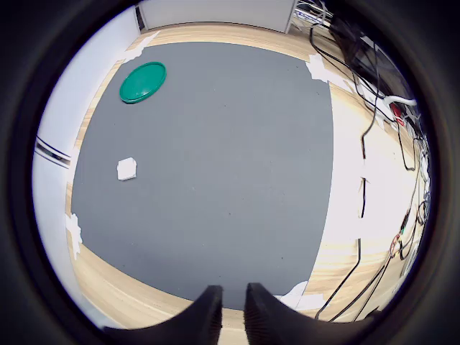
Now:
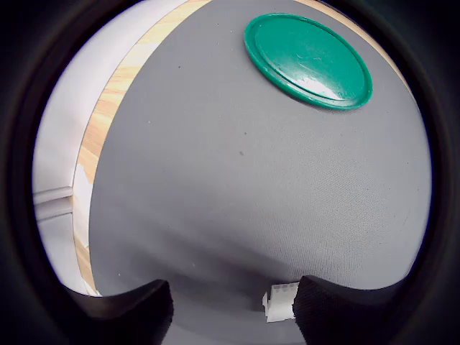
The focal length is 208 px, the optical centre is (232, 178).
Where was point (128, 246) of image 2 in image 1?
[86, 166]
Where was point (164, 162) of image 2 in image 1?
[99, 133]
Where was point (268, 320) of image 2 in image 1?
[118, 178]
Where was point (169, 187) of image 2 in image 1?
[99, 139]
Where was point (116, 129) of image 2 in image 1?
[88, 129]
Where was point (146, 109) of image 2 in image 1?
[96, 120]
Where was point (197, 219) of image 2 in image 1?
[104, 145]
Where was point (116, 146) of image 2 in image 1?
[88, 134]
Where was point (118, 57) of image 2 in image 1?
[88, 103]
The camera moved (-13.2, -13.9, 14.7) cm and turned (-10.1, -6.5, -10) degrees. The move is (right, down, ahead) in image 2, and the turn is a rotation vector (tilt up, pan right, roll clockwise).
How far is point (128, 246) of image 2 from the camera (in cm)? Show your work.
Match in image 1: (86, 166)
Lens distortion: too large to triangulate
Depth ≈ 9.7 cm
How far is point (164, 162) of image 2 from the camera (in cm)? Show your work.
Match in image 1: (99, 133)
Lens distortion: too large to triangulate
Depth ≈ 9.3 cm
